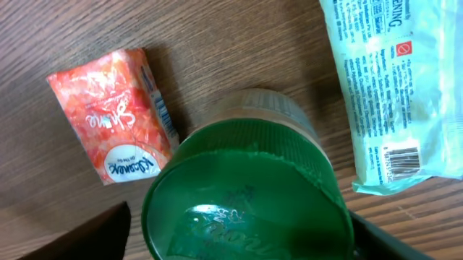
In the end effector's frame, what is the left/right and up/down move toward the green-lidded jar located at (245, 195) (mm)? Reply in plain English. 5 mm right and 27 mm up, roughly.
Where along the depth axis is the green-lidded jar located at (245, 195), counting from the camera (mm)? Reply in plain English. 66 mm.
